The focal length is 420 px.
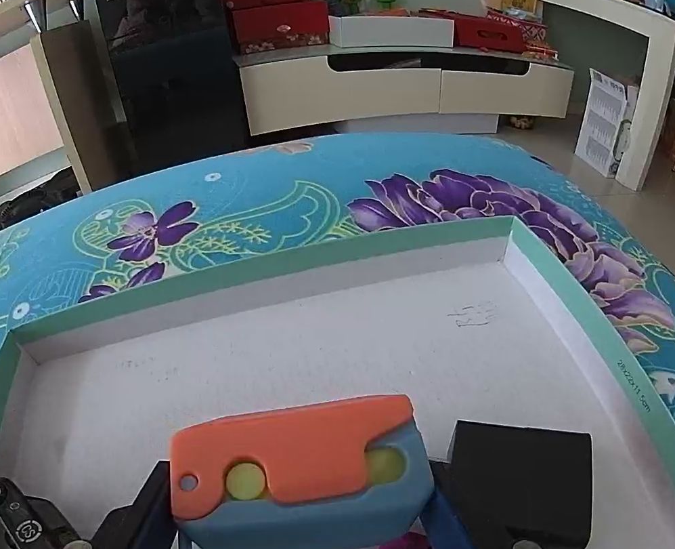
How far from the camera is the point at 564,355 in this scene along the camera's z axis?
181mm

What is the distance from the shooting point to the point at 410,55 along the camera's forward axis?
3.974 feet

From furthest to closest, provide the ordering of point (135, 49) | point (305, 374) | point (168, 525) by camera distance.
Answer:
point (135, 49) > point (305, 374) > point (168, 525)

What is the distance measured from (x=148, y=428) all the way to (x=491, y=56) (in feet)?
5.08

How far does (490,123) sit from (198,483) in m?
1.68

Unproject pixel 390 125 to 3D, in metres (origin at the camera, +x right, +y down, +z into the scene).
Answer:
(0.190, -0.531, 1.394)

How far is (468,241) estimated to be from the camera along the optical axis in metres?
0.22

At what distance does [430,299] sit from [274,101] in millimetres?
1121

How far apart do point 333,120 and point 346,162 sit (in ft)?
3.39

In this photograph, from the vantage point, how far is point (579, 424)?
0.499 ft

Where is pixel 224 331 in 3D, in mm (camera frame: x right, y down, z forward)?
(-56, 27, 200)

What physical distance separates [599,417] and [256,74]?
1190 millimetres

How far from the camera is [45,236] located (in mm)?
281

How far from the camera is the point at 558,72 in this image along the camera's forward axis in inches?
53.77

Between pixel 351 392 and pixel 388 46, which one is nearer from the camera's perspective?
pixel 351 392

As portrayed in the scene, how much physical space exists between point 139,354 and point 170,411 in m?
0.04

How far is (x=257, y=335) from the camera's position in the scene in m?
0.20

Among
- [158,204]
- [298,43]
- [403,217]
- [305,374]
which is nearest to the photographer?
[305,374]

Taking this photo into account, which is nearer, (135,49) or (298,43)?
(135,49)

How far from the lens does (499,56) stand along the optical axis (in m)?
1.28

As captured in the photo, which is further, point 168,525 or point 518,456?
point 518,456

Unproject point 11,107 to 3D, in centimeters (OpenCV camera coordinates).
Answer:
(-99.4, -60.9, 94.9)

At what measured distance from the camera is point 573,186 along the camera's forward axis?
0.33m
